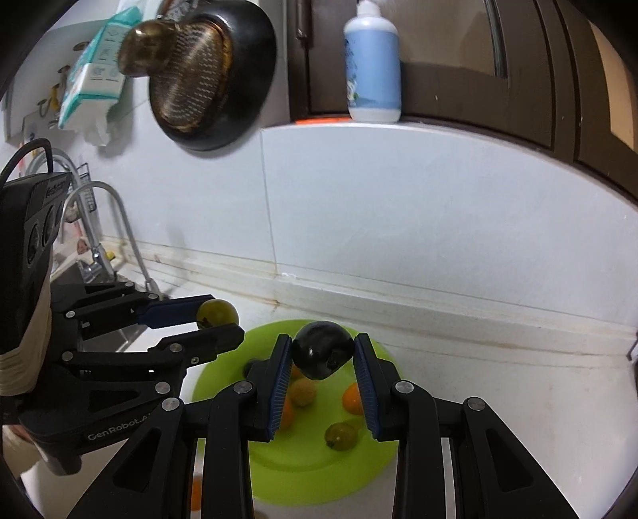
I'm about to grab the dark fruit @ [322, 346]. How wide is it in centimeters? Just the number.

2.7

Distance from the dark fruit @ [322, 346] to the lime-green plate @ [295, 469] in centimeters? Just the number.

15.1

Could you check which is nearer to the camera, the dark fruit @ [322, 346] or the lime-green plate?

dark fruit

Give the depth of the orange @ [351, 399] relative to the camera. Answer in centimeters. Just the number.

20.7

